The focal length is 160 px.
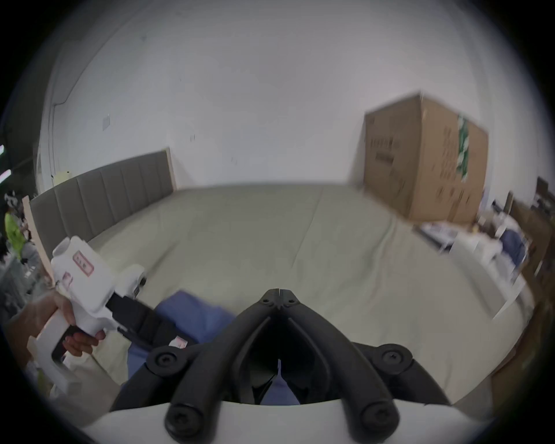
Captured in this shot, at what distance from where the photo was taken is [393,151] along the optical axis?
59.4cm

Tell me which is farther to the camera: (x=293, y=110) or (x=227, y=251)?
(x=293, y=110)

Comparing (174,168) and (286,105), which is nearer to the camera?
(286,105)

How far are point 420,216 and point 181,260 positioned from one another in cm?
85.6

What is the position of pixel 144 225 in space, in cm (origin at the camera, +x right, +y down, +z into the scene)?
(-61.9, 1.6, 60.3)

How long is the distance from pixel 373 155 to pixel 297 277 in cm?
91.0

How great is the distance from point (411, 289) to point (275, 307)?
35.1cm

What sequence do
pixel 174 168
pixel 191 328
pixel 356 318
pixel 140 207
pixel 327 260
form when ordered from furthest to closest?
pixel 174 168 > pixel 140 207 > pixel 327 260 > pixel 356 318 > pixel 191 328

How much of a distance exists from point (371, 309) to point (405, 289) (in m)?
0.103

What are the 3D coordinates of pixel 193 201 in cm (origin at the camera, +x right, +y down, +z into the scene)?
(-48.4, -12.1, 86.7)

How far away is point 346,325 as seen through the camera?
221mm

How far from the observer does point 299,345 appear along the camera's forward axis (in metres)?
0.063

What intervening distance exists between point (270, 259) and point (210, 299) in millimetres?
167

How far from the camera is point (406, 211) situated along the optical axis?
20.83 inches

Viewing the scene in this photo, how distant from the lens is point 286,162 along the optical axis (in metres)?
1.084

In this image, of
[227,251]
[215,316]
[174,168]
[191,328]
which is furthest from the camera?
[174,168]

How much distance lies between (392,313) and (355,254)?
18.3 cm

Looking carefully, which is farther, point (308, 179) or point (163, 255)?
point (308, 179)

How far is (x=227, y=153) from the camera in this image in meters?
1.108

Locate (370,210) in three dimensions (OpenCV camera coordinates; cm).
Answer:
(40.1, -5.2, 63.4)

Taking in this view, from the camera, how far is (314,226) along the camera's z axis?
525mm

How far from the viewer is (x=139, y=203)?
2.802ft

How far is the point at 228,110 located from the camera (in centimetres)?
96.4
